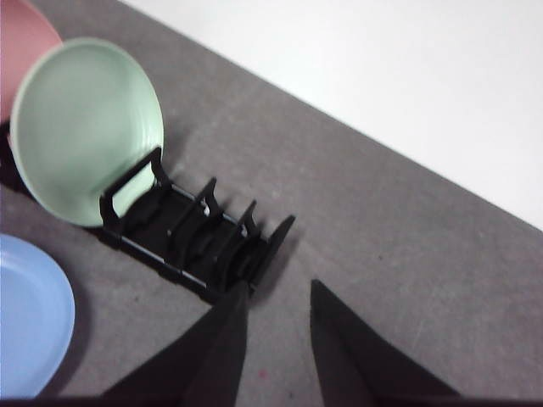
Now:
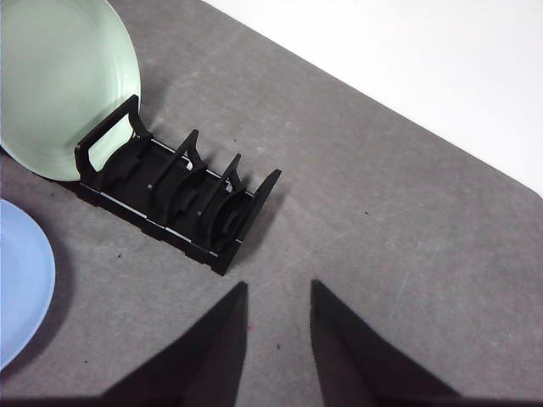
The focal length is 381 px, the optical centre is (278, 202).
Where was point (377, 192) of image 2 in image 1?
[391, 236]
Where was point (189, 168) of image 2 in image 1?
[206, 213]
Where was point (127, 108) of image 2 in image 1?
[150, 158]
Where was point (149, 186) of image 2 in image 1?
[168, 232]
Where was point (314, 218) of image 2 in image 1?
[327, 262]
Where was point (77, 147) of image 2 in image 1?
[102, 194]
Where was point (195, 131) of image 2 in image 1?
[213, 180]
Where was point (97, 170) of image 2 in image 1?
[119, 216]
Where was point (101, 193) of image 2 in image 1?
[122, 238]
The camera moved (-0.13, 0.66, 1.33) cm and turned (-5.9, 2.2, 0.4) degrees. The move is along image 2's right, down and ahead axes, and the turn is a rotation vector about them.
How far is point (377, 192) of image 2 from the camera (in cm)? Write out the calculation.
In image 1: (391, 236)
Lens distortion: small
With the camera's turn undone = (391, 236) rotated by (5.9, -2.2, -0.4) degrees = (375, 196)
Parallax in y = 196 − 192 = 4 px, too small to triangulate
Depth ≈ 61.3 cm
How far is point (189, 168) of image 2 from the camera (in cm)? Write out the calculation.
In image 1: (206, 213)
Lens distortion: small
With the camera's turn undone = (206, 213) rotated by (5.9, -2.2, -0.4) degrees = (190, 174)
Parallax in y = 174 − 168 = 6 px, too small to triangulate
Depth ≈ 48.4 cm
